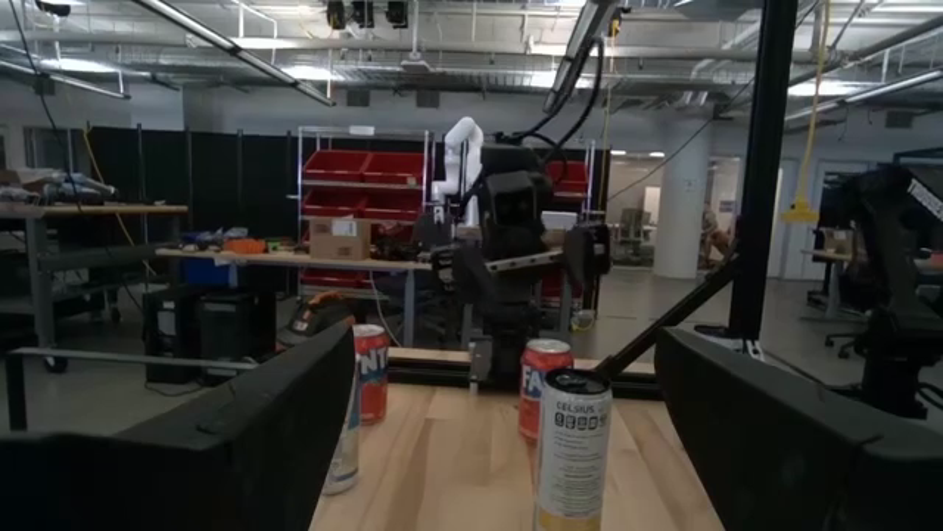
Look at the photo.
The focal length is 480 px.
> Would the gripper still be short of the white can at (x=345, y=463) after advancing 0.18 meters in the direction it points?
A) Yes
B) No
A
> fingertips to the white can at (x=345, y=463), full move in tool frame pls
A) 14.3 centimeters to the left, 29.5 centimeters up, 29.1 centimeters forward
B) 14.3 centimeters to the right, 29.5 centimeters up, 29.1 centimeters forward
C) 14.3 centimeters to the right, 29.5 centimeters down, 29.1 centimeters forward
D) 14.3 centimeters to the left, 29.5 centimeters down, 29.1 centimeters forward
D
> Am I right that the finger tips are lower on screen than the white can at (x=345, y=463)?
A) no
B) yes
A
